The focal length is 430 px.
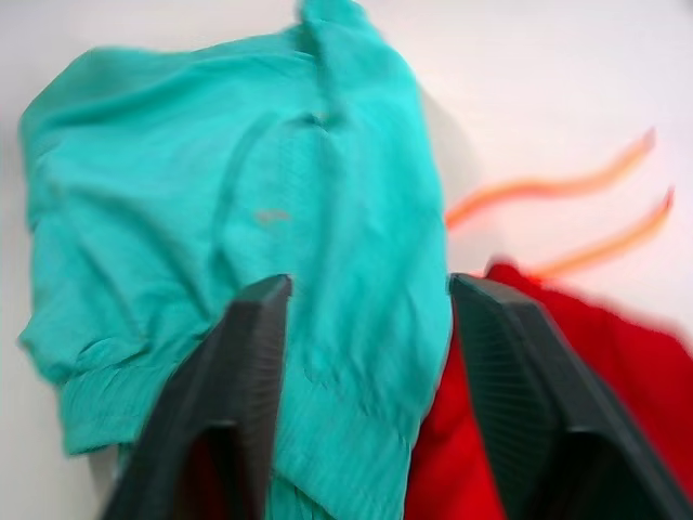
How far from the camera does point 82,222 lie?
7.37 inches

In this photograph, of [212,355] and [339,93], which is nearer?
[212,355]

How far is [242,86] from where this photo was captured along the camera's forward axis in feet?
0.841

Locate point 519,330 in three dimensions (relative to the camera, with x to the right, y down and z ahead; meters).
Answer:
(0.029, 0.012, 0.070)

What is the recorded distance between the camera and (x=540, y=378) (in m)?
0.062

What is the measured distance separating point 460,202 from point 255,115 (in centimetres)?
12.2

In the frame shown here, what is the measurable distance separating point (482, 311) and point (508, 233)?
123mm

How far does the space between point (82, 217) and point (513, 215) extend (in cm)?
20.0

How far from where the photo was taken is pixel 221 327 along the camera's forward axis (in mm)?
73

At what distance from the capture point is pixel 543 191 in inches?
8.21

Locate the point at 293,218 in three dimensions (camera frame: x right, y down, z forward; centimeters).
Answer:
(-2.3, -1.7, 18.2)

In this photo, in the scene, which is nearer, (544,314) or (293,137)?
(544,314)

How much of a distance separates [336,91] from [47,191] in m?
0.157

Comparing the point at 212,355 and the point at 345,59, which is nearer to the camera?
the point at 212,355

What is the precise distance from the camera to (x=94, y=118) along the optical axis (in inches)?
9.82

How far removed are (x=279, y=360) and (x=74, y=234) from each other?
14.9cm

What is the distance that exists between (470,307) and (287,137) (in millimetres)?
158

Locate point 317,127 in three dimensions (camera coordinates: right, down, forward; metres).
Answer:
(-0.015, -0.067, 0.219)

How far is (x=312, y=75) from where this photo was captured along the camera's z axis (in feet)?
0.817

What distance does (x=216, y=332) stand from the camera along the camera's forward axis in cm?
7.2

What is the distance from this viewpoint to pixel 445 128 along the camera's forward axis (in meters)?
0.244
